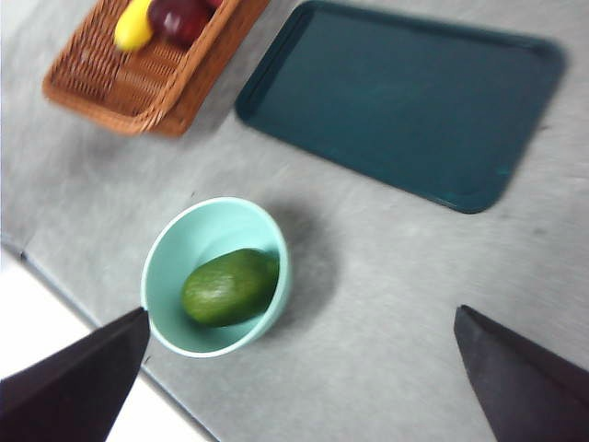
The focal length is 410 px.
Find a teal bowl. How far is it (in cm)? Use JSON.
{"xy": [219, 226], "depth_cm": 34.6}
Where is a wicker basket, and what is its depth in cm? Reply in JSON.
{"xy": [123, 92], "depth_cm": 48.8}
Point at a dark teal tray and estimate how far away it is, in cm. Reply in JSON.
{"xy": [426, 106], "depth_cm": 35.5}
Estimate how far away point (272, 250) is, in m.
0.342
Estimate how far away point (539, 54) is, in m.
0.334
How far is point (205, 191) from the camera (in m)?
0.407
